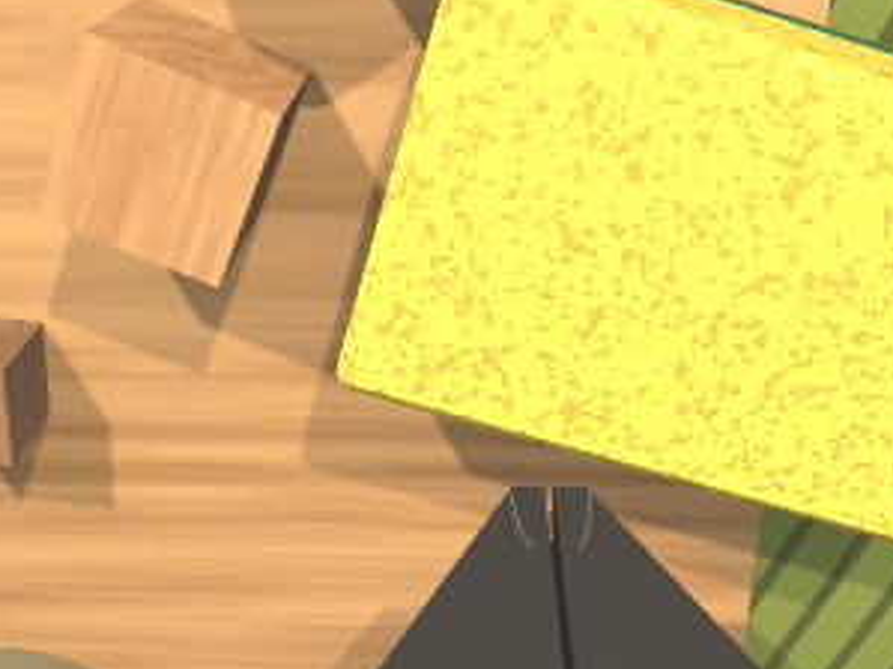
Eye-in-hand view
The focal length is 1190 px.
Determine whether the point at x=852, y=482 is within 20 mm of the end-effector fingertips.
No
alignment move for the cube at x=168, y=138 in mm?
49 mm to the left and 35 mm up, roughly.
Would lining up on the sponge at x=739, y=243 mean heading right?
Yes
For alignment with the point at x=240, y=562, what lateral step should the arm take in mm?
51 mm to the left.
Along the gripper's pointing direction, would the cube at x=168, y=138 lie beyond a 20 mm advance?
Yes
